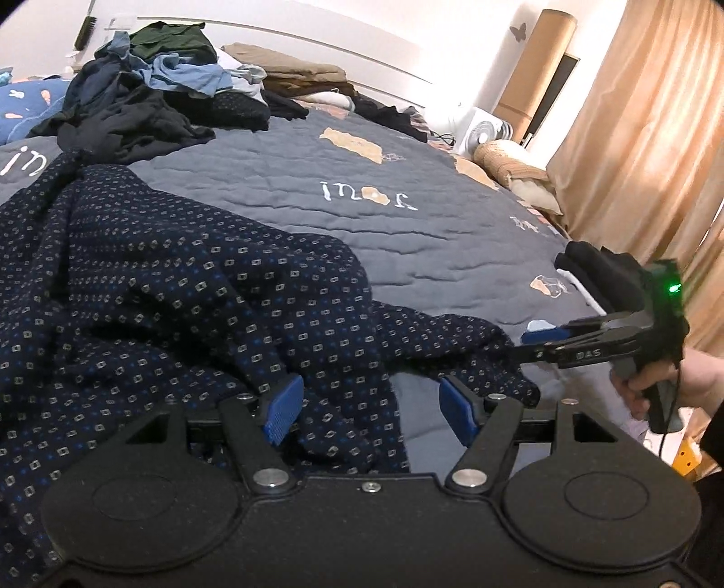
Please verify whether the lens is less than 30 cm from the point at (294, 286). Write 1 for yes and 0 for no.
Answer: 1
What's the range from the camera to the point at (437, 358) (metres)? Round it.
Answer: around 0.30 m
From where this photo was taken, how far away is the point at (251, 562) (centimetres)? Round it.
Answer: around 4 cm
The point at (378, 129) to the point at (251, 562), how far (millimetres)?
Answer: around 1395 mm
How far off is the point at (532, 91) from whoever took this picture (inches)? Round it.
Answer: around 65 in
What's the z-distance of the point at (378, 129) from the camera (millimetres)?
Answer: around 1235 mm
